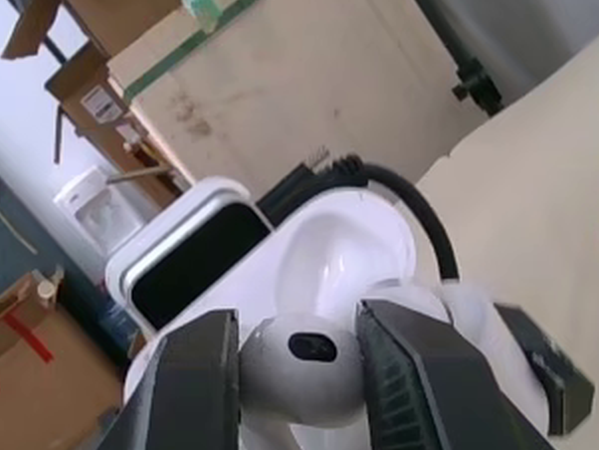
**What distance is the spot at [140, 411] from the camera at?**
Its depth is about 0.072 m.

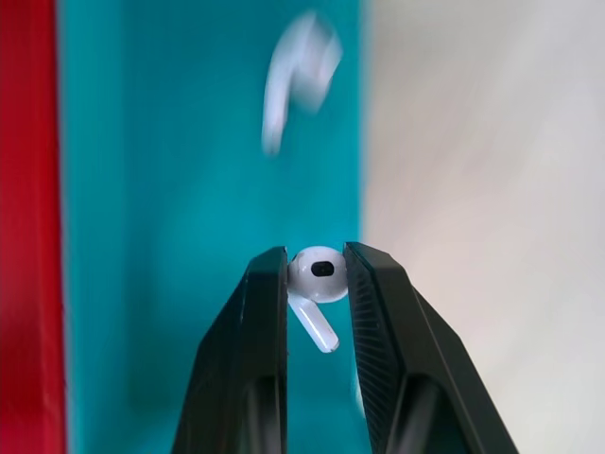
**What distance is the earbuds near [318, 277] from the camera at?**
Its depth is about 0.096 m.

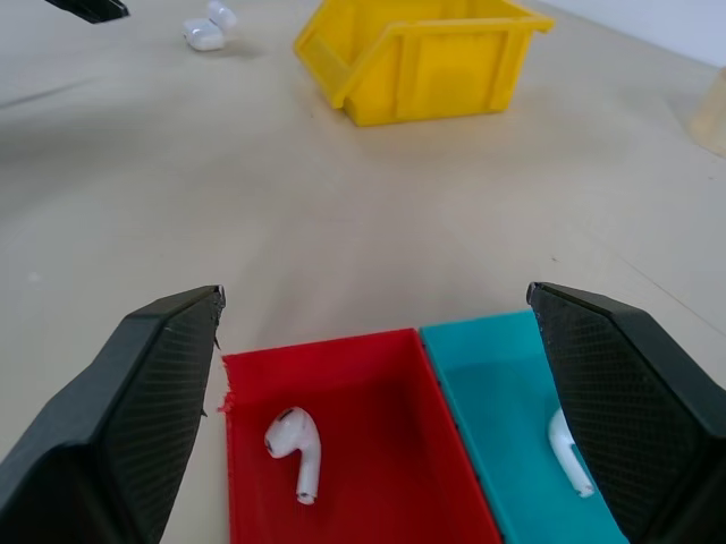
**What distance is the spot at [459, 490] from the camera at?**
Its depth is about 0.155 m.

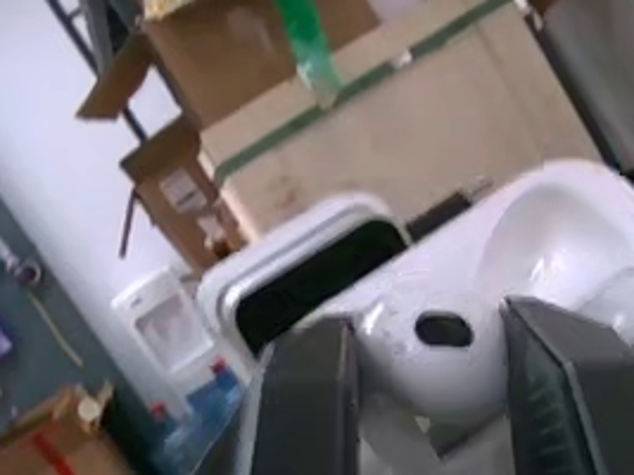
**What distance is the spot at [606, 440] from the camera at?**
Its depth is about 0.068 m.

